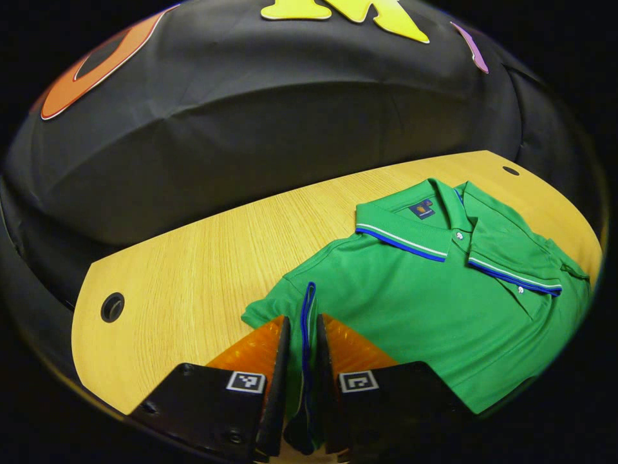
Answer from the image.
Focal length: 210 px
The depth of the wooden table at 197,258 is 20.6cm.
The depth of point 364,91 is 23.0cm.
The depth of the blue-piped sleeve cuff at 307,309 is 14.6cm.
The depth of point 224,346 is 13.2cm.
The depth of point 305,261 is 18.9cm.
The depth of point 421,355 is 10.4cm.
